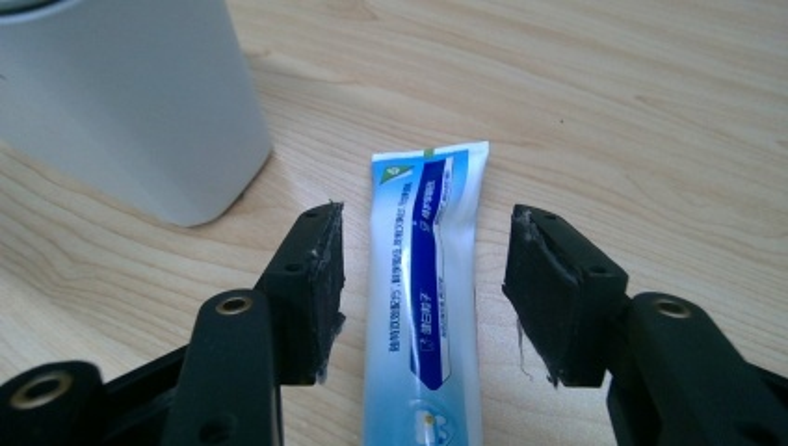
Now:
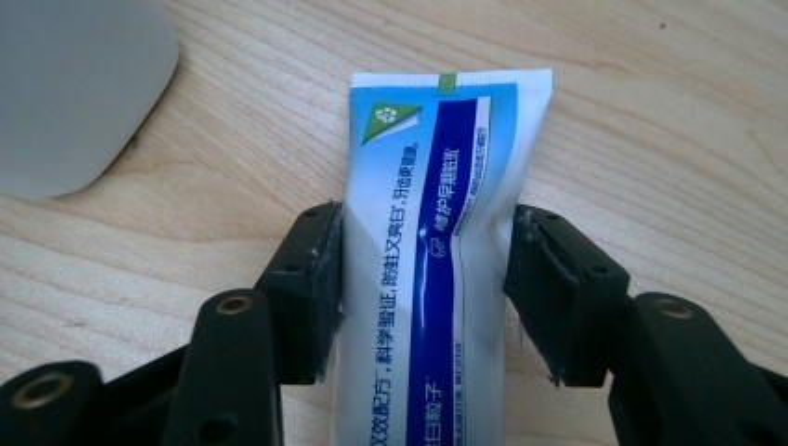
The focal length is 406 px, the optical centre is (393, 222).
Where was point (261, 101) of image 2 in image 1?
[317, 172]
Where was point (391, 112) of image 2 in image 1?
[396, 169]
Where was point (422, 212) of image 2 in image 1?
[415, 209]
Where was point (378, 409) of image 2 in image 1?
[393, 308]
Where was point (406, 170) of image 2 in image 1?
[405, 193]
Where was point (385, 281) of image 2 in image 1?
[395, 244]
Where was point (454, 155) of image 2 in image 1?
[432, 183]
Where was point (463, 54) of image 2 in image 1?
[439, 142]
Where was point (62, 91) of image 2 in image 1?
[221, 158]
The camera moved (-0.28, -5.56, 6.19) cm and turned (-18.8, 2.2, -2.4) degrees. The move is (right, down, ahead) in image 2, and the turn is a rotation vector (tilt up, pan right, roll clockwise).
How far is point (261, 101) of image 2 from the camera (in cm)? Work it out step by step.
In image 1: (317, 172)
Lens distortion: small
Corrected for the turn = (317, 172) rotated by (18.8, -2.2, 2.4) degrees = (297, 20)
Parallax in y = 20 - 101 = -81 px
Pixels from centre = 20 - 222 = -202 px
Depth = (focal length * move down - pixels from centre * move ahead) / parallax = (406 * (-5.56) - (-202) * 6.19) / (-81) = (-2257.36 - (-1250.38)) / (-81) = -1006.98 / (-81) = 12.4 cm
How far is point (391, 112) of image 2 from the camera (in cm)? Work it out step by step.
In image 1: (396, 169)
Lens distortion: small
Corrected for the turn = (396, 169) rotated by (18.8, -2.2, 2.4) degrees = (385, 22)
Parallax in y = 22 - 112 = -90 px
Pixels from centre = 22 - 222 = -200 px
Depth = (focal length * move down - pixels from centre * move ahead) / parallax = (406 * (-5.56) - (-200) * 6.19) / (-90) = (-2257.36 - (-1238)) / (-90) = -1019.36 / (-90) = 11.3 cm
